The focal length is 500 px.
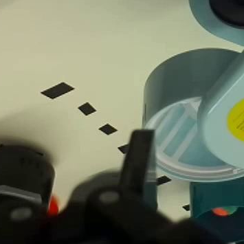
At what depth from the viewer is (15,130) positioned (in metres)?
0.72

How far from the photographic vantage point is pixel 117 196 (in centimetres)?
11.9

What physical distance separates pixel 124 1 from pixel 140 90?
141 millimetres

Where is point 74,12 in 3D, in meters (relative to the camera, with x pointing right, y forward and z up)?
(-0.051, 0.552, 0.119)

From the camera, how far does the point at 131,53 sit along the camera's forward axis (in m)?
0.59

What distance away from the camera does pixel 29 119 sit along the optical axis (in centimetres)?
69.8

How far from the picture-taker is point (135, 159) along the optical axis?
13.7cm

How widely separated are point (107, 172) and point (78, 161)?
5.1 cm

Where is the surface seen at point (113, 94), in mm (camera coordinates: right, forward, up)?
(-11, 653, 36)

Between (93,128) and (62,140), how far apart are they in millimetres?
53

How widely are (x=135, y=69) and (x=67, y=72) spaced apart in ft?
0.27

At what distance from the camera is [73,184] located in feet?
2.69

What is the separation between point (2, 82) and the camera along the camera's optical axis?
642mm

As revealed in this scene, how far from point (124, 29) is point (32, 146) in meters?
0.26

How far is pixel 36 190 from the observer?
2.290 feet

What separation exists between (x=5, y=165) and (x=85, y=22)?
0.806 feet

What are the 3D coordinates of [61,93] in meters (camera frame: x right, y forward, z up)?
(-0.075, 0.654, 0.036)

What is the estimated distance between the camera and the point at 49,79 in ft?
2.08
